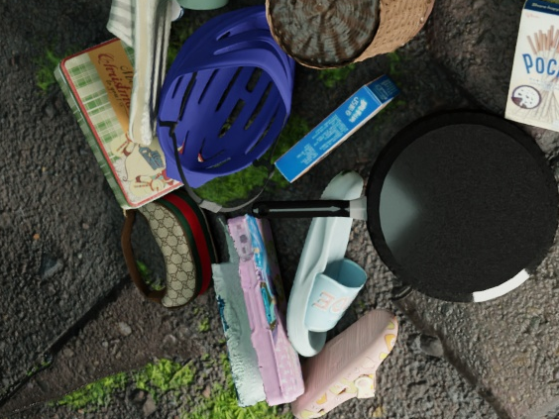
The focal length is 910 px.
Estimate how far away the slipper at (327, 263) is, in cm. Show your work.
Edge pixels: (355, 171), (302, 356)
Actual span across the line of sight ~ 23.6 cm
Span in pixels = sqrt((355 - 302)**2 + (356 - 171)**2) = 192 px
Depth = focal length * actual span / span in pixels = 910 * 23.6 / 192 = 111.9 cm
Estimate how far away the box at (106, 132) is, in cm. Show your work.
Edge pixels: (85, 49), (155, 200)
Actual span across the line of sight ~ 20.9 cm
Span in pixels = sqrt((155 - 85)**2 + (200 - 49)**2) = 166 px
Depth = focal length * actual span / span in pixels = 910 * 20.9 / 166 = 114.6 cm
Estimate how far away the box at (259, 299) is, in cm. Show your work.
Edge pixels: (233, 217), (275, 405)
Actual span across the line of sight ~ 23.9 cm
Span in pixels = sqrt((275 - 233)**2 + (405 - 217)**2) = 193 px
Depth = focal length * actual span / span in pixels = 910 * 23.9 / 193 = 112.7 cm
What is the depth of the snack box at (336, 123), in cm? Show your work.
Edge pixels: (281, 175), (392, 81)
Actual span across the line of sight ~ 17.3 cm
Span in pixels = sqrt((392 - 281)**2 + (175 - 81)**2) = 145 px
Depth = focal length * actual span / span in pixels = 910 * 17.3 / 145 = 108.6 cm
